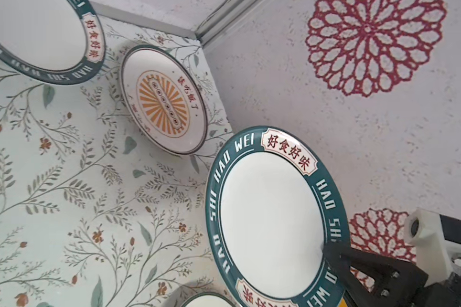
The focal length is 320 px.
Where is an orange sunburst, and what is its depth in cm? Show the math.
Position in the image: (165, 105)
Opposite edges: (144, 74), (183, 133)
Apparent size = sqrt((183 - 144)^2 + (133 - 74)^2) = 71 px
Real size ≈ 10.9 cm
Depth = focal length * real size / apparent size = 320 * 10.9 / 71 = 49.1 cm
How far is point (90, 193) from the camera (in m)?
0.380
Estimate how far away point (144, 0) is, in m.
0.578
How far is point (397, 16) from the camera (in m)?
0.518
